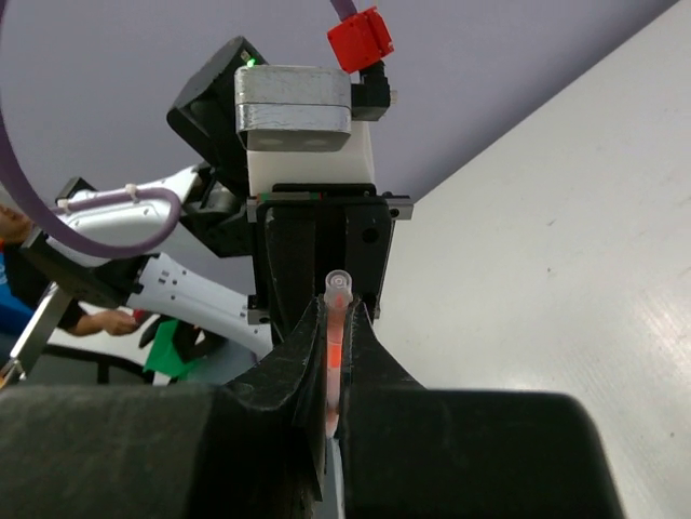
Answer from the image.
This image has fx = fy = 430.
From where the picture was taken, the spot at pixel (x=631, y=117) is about 56 centimeters away.
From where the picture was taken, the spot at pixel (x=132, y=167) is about 70 centimeters away.
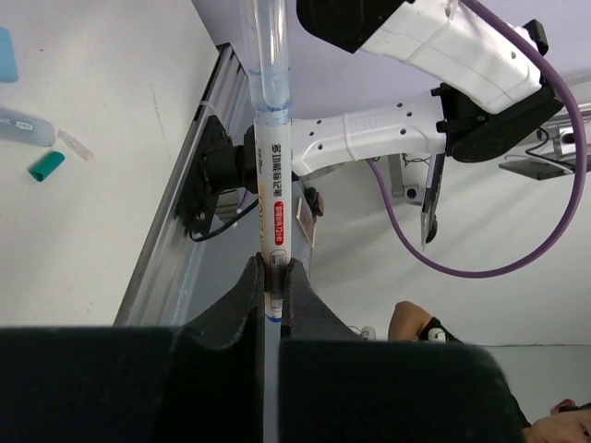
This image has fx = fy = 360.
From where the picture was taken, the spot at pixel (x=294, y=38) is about 67 centimeters away.
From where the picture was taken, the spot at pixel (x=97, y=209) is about 36 centimeters away.
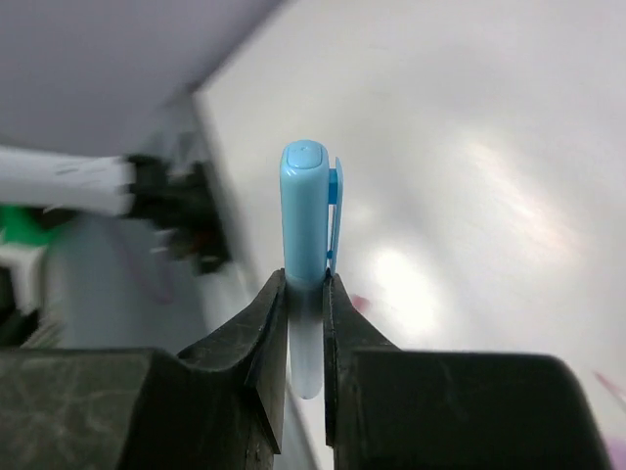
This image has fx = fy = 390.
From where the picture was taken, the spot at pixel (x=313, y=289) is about 13 centimeters away.
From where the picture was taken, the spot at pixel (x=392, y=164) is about 47 centimeters away.
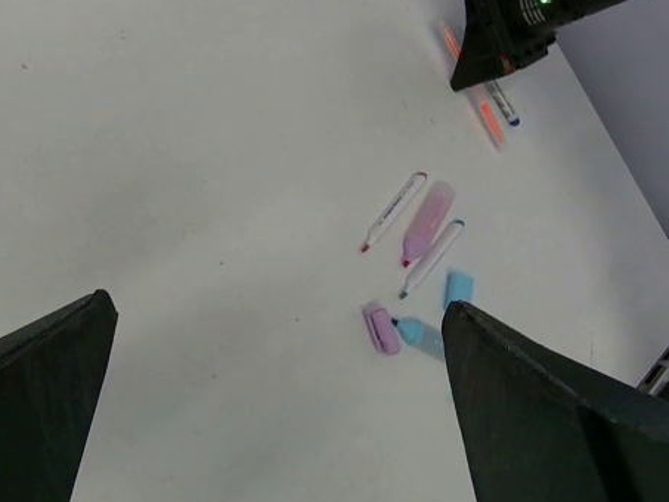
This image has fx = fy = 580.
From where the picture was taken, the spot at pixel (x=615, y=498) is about 7 centimeters away.
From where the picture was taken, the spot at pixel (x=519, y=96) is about 69 centimeters away.
